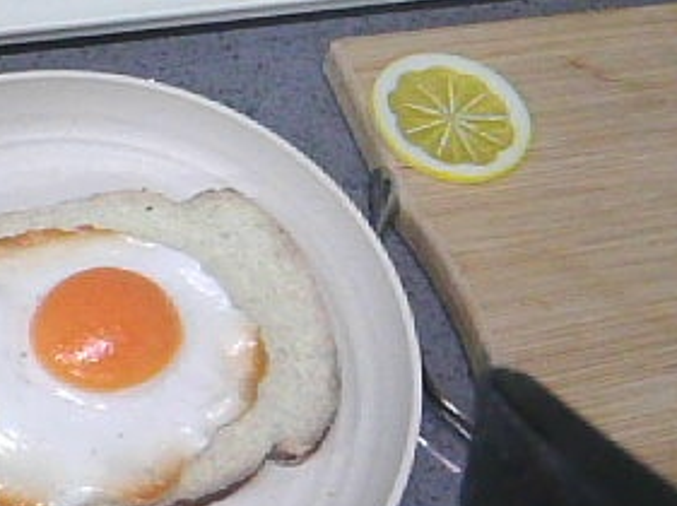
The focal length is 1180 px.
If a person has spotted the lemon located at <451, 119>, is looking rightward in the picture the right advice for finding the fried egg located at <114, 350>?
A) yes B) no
B
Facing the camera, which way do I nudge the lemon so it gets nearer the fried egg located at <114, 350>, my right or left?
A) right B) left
A
